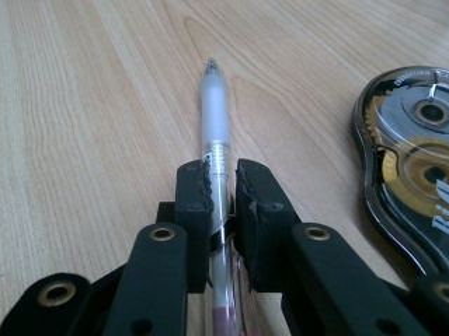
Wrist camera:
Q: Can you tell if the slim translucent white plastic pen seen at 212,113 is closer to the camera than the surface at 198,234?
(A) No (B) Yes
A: A
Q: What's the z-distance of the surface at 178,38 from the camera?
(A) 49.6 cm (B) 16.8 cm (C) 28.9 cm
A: B
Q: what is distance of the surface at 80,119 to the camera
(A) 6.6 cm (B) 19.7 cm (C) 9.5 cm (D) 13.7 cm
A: D
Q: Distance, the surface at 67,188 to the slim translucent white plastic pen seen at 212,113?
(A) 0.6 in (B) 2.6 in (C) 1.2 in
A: B
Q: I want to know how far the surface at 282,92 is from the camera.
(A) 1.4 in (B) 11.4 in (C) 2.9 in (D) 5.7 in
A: D
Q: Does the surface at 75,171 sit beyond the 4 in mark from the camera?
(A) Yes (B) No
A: A
